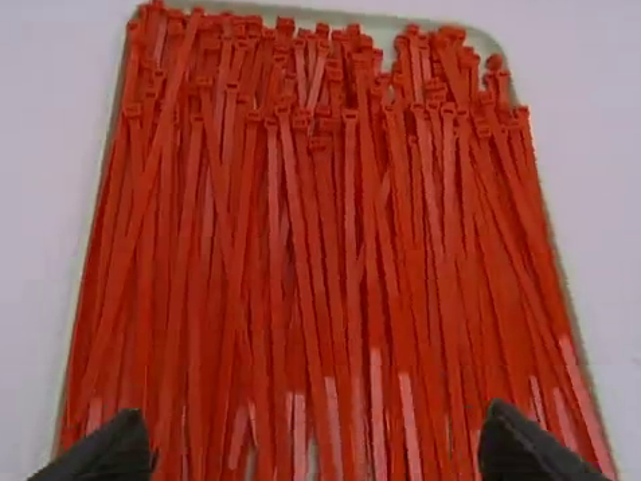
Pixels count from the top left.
Under 0.2 meters from the camera, the spot at column 407, row 45? Return a boolean.
=> False
Is the spot at column 144, row 108 at less than 0.18 meters from the camera? Return a boolean.
=> False
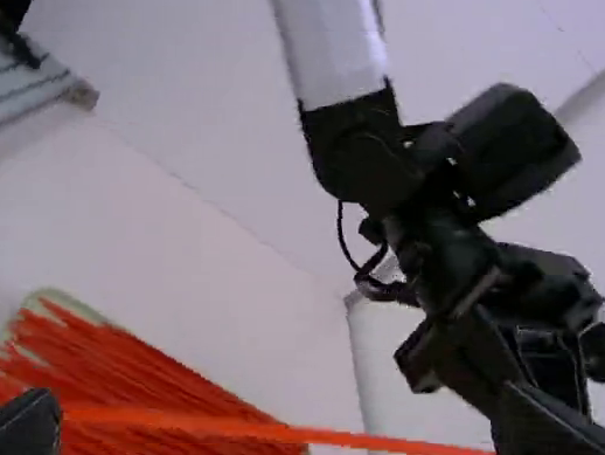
Under 1.6 meters from the camera, the spot at column 411, row 321? Return a boolean.
=> True
Is the spot at column 196, row 385 at less than 0.2 meters from the camera? Return a boolean.
=> False
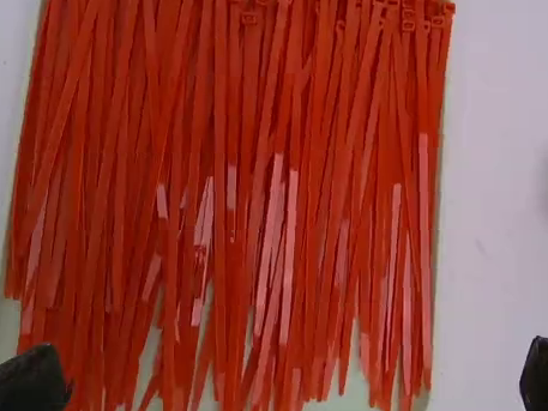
Under 0.2 meters from the camera, the spot at column 336, row 199? Return a boolean.
=> False
Is the spot at column 78, row 191 at less than 0.13 meters from the camera? Return a boolean.
=> False
